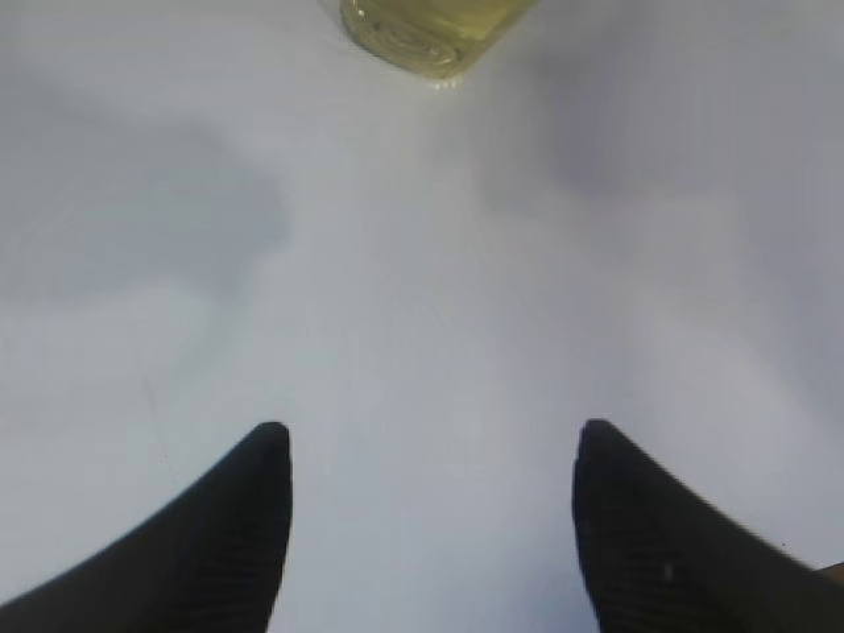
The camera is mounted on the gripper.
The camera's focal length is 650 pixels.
For the jaws to point directly at the bottle, the camera frame direction is up.
The axial distance from the jaws to the bottle is 16.2cm.
Centering the tool tip on the bottle calls for a sideways translation of 0.2cm right.
